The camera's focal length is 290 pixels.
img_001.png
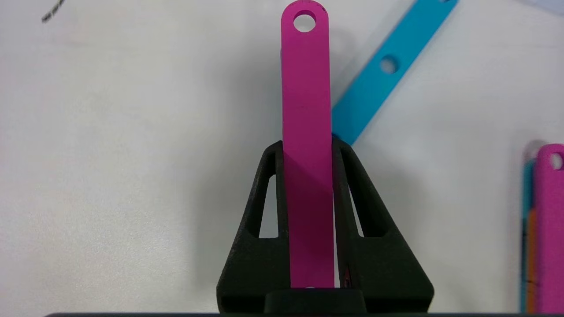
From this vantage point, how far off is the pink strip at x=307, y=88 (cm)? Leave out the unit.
11.7
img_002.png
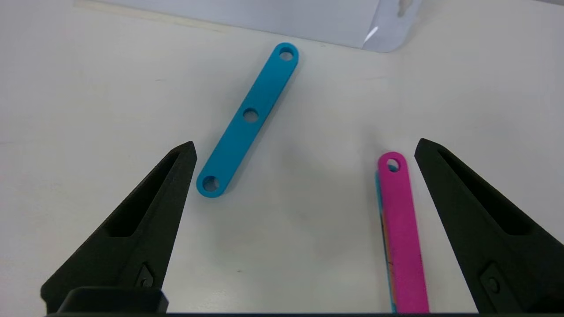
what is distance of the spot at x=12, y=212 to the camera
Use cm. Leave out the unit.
16.8
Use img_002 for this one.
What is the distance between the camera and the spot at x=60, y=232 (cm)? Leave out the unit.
17.0
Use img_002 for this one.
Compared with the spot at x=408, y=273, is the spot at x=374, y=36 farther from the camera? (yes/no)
Yes
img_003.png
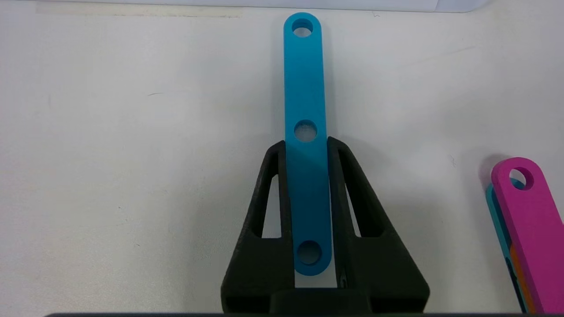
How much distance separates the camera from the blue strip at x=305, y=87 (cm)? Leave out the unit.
13.3
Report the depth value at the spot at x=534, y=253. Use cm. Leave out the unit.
11.5
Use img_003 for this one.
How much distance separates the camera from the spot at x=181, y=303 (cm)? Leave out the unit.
12.0
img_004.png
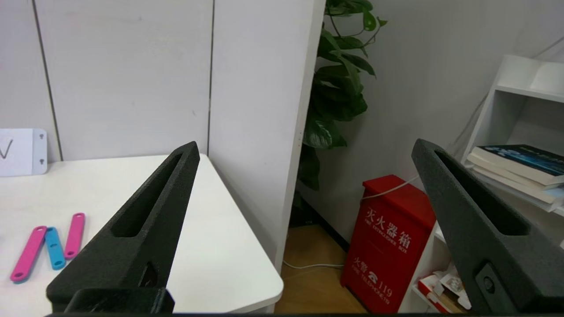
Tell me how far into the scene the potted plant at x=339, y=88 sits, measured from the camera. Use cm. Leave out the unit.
100.1
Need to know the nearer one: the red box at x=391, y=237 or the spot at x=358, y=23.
red box at x=391, y=237
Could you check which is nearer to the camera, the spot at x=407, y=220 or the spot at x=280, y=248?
spot at x=280, y=248
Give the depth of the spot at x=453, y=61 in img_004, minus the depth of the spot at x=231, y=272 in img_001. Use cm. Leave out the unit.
94.6
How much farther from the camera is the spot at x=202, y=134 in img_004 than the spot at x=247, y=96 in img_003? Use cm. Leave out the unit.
80.0
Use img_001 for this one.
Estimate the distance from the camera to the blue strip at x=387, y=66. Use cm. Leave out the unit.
14.9
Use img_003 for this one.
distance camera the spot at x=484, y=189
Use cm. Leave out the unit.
13.1
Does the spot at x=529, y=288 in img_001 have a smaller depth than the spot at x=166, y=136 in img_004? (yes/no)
Yes
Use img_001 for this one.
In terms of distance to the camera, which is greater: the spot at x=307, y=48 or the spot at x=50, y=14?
spot at x=50, y=14
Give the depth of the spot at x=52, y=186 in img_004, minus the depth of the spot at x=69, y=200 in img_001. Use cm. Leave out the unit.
54.2
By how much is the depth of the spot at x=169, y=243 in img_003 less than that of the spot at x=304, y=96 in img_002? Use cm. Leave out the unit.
8.1
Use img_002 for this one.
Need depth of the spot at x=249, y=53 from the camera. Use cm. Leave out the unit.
21.0
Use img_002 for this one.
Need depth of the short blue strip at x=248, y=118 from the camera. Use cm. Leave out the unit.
19.4
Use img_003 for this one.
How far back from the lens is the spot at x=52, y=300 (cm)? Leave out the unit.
12.0
